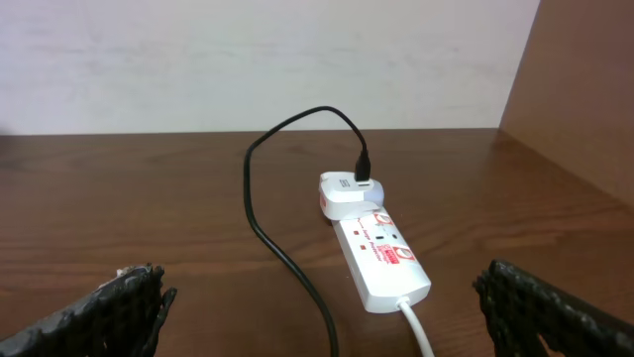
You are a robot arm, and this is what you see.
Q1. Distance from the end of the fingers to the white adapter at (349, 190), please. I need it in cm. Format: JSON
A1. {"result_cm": 25.6}

